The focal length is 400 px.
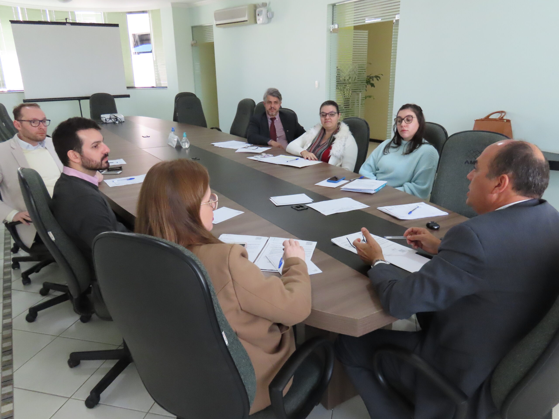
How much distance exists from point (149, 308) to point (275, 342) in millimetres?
469

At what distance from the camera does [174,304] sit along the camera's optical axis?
0.79 metres

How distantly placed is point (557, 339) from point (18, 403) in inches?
82.1

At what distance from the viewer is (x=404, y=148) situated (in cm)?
278

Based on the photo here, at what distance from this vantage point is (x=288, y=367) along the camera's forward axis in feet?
3.54

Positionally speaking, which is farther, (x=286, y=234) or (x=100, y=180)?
(x=100, y=180)

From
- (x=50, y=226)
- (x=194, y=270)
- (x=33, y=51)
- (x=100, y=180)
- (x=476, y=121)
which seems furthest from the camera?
(x=33, y=51)

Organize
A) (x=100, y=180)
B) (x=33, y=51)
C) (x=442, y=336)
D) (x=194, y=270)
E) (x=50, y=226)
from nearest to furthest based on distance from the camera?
(x=194, y=270), (x=442, y=336), (x=50, y=226), (x=100, y=180), (x=33, y=51)

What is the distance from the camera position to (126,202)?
2.24m

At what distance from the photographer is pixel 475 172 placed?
1.27 meters

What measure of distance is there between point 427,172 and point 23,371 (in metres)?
2.57

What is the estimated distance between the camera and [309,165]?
304 cm

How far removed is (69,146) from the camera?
190 centimetres

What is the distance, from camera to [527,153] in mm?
1113

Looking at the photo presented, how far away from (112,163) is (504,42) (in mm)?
3652

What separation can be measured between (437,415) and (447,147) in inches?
63.0

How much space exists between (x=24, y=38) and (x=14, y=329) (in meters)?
6.71

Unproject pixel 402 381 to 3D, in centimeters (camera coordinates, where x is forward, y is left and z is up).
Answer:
(129, -40, -56)

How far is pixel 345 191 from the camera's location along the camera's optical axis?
7.69 feet

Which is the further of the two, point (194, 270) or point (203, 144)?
point (203, 144)

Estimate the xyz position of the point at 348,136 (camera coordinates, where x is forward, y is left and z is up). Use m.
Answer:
(3.26, -0.57, 0.60)

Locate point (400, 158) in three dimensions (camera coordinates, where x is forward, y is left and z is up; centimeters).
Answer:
(278, -85, 36)
